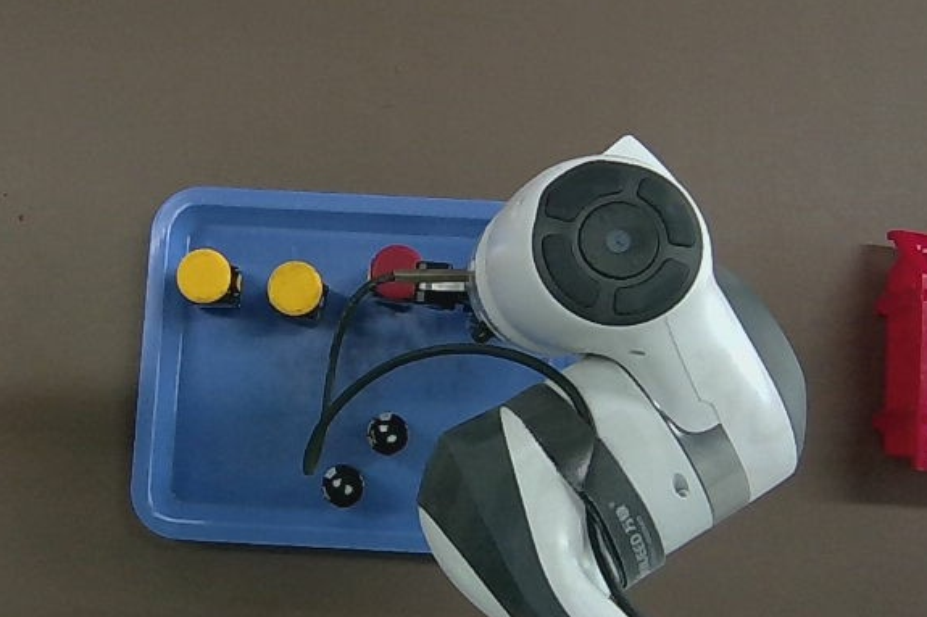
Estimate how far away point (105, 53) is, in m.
0.883
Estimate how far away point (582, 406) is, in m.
0.478
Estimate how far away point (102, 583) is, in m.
0.835
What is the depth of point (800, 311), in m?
0.853
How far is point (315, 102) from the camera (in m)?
0.878
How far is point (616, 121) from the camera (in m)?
0.877
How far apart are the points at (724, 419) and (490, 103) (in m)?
0.465
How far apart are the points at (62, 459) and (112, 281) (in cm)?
14.2
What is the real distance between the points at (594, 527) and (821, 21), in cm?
59.1
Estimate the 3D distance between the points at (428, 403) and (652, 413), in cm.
38.4
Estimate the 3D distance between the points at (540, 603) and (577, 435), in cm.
7.2
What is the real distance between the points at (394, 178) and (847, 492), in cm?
42.3
